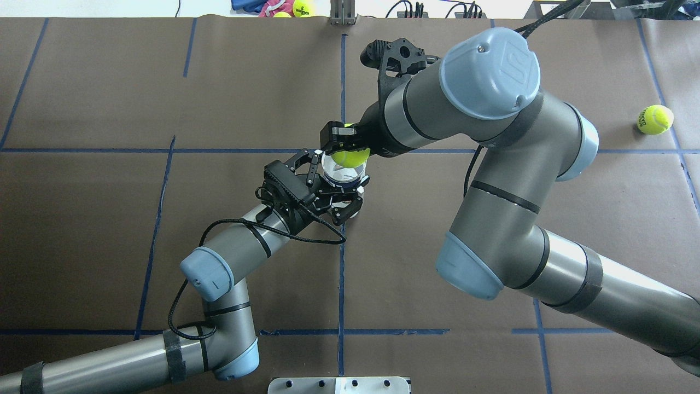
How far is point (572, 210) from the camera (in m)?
0.85
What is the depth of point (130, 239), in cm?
81.7
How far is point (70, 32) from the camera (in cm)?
102.1
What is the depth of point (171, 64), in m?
0.98
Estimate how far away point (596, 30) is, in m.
1.03
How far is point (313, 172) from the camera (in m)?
0.65
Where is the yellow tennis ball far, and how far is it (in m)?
(654, 119), 0.875 m
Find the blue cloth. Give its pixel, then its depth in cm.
(256, 5), 116.9 cm
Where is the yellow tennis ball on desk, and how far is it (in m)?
(301, 8), 1.116 m
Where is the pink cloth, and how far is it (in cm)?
(287, 7), 114.6 cm
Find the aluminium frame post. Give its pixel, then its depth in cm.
(342, 13), 99.4 cm
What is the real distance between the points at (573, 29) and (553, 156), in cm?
86.9
